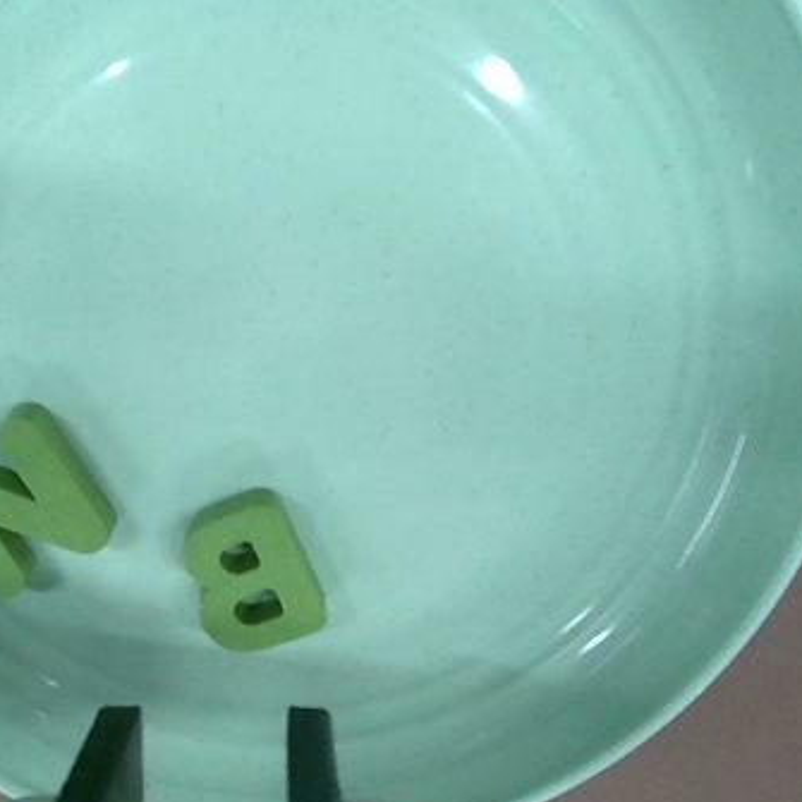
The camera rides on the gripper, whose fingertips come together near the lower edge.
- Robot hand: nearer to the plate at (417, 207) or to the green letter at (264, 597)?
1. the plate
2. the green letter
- 2
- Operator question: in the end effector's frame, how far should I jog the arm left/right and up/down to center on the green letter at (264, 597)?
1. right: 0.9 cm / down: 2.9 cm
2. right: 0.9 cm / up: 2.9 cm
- 2
